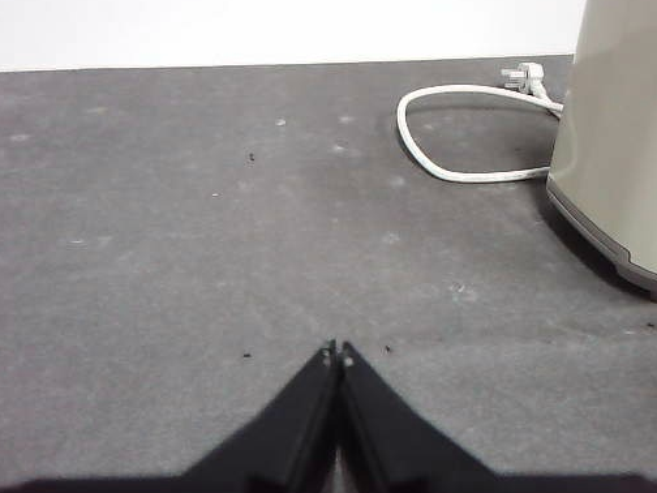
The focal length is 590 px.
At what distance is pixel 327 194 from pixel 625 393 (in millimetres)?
255

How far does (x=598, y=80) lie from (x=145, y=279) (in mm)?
296

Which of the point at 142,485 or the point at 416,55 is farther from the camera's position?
the point at 416,55

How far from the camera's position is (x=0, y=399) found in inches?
11.39

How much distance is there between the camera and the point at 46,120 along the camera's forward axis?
59.7cm

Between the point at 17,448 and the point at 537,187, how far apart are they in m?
0.393

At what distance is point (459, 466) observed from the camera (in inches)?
3.17

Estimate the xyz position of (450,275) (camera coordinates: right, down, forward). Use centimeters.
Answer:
(7.7, 1.8, 37.1)

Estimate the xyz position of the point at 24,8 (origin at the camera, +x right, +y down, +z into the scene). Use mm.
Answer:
(-359, -281, 704)

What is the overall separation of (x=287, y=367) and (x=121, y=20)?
0.584 meters

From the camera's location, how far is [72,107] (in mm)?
630

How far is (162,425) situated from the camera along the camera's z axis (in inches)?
10.84

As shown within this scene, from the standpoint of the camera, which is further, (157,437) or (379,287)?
(379,287)

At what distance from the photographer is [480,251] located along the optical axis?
0.395m

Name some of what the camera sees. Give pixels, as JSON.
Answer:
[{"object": "white cord", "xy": [433, 167]}]

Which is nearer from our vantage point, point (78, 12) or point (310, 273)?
point (310, 273)

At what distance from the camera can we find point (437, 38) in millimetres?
778

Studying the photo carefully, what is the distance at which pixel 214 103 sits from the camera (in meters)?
0.642
